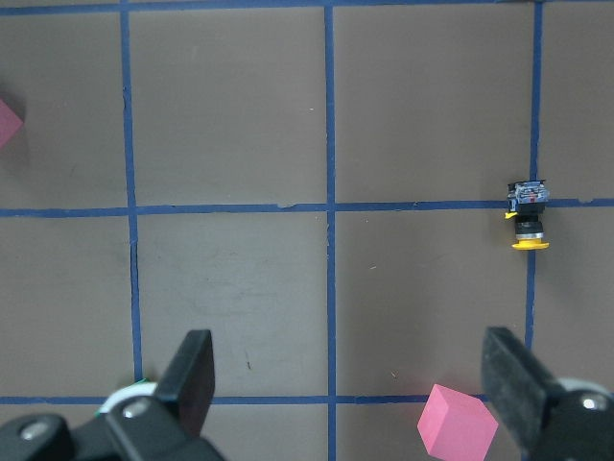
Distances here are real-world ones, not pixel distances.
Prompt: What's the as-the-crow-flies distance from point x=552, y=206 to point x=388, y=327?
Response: About 240 mm.

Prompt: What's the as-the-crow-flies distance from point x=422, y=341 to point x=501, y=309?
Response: About 101 mm.

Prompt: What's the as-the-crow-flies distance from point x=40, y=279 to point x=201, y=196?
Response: About 223 mm.

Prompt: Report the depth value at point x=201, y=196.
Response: About 533 mm.

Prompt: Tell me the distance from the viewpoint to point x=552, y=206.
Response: About 529 mm.

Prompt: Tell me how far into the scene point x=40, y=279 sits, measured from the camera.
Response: About 544 mm.

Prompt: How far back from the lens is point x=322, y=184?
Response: About 530 mm.

